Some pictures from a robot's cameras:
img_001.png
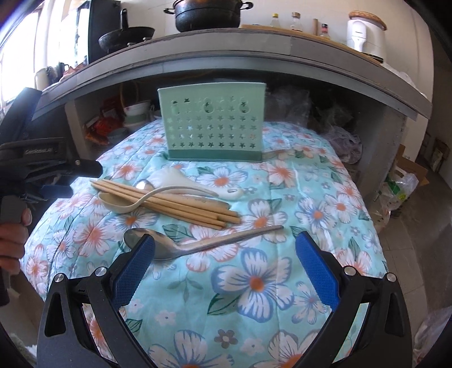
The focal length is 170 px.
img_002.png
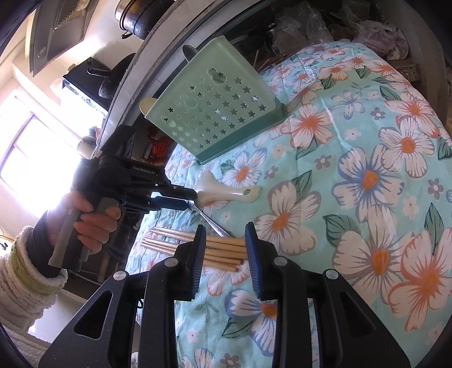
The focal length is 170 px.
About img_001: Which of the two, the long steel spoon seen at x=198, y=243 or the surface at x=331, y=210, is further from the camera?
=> surface at x=331, y=210
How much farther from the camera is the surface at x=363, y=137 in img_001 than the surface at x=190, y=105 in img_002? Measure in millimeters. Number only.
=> 278
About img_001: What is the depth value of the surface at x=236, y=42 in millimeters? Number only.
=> 322
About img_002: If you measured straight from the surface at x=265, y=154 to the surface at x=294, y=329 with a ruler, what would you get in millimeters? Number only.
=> 180
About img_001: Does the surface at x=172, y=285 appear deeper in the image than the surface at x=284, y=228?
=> no
